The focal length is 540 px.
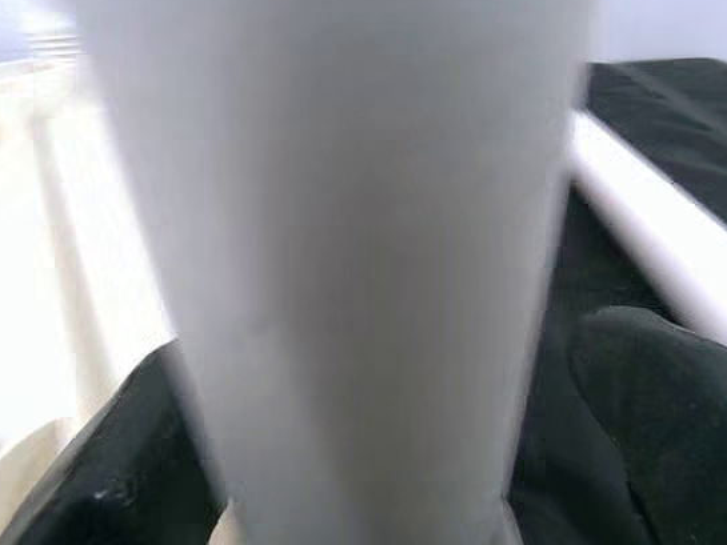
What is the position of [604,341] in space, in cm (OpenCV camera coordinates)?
(3.8, 1.1, 8.4)

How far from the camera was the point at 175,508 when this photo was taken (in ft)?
0.206

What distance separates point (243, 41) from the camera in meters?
0.046

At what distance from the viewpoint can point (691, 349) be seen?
0.070 meters

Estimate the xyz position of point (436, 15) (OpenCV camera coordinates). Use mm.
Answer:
(7, -24, 50)

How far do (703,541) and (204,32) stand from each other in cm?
7.6

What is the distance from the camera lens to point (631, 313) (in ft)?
0.277

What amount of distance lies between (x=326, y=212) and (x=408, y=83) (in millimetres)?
14

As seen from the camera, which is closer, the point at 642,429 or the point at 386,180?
the point at 386,180

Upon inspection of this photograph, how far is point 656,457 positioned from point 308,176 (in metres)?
0.059

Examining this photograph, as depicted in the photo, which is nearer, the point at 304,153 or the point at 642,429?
the point at 304,153

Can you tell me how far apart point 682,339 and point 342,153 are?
56 millimetres

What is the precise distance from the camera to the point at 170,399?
0.211 ft

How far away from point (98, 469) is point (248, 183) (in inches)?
1.39

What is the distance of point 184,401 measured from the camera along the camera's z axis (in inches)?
2.56

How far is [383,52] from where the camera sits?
1.83 inches

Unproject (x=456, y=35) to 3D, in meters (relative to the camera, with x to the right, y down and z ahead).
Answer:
(0.009, -0.023, 0.052)

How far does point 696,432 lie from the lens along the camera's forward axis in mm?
64

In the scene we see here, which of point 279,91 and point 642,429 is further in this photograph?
point 642,429

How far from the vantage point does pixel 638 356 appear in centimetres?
7.6
